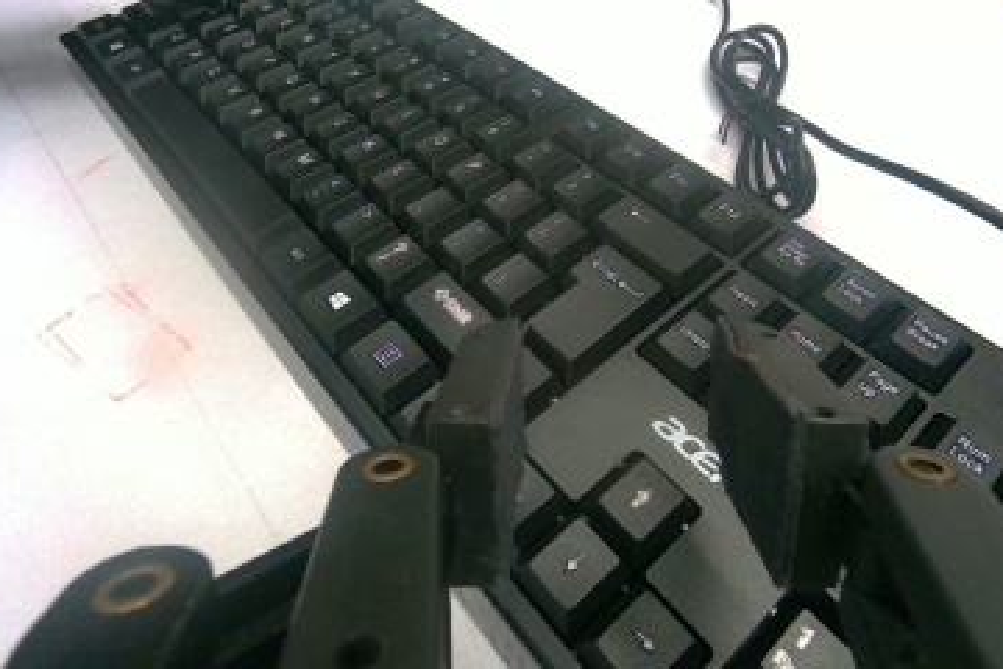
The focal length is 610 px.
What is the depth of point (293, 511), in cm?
14.5
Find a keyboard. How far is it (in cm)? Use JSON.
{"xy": [424, 199], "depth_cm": 18.0}
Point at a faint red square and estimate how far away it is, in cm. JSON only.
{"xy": [112, 341], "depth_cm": 17.7}
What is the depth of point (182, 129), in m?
0.211
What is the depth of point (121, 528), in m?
0.143
